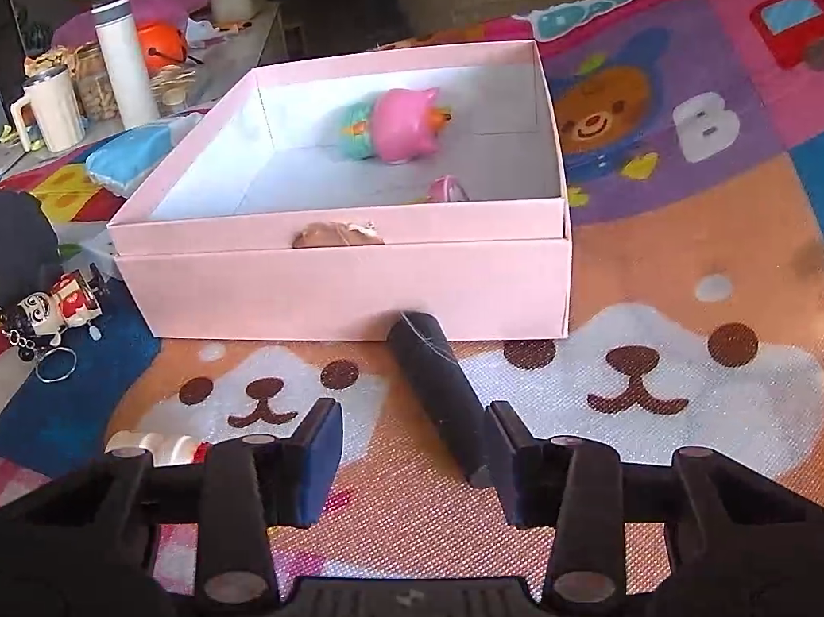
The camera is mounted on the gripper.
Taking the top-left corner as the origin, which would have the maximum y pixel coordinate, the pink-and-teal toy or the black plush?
The black plush.
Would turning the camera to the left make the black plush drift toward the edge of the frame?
No.
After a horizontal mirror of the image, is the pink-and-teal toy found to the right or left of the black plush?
Left.
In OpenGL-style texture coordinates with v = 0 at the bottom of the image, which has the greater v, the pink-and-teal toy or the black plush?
The pink-and-teal toy.
